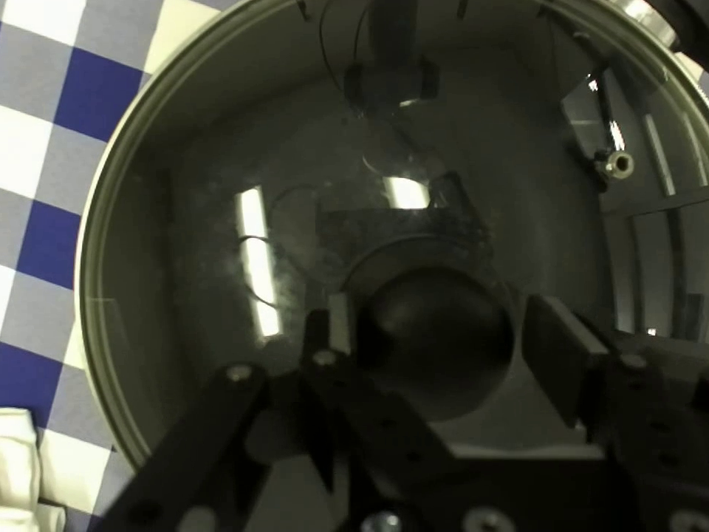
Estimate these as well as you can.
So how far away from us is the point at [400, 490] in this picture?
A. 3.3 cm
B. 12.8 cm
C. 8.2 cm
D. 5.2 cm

C

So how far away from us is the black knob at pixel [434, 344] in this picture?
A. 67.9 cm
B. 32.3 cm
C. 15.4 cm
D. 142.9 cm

C

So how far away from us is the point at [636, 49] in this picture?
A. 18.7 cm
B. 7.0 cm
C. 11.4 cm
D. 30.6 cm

A

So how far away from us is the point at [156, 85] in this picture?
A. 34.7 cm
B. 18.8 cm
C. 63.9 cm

B

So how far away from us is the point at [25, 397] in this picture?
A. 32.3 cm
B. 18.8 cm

A

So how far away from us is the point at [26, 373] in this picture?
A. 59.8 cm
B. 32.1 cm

B

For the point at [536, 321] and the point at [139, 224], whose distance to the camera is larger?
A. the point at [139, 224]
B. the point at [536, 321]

A

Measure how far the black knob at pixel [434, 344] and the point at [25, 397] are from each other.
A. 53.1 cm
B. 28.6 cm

B

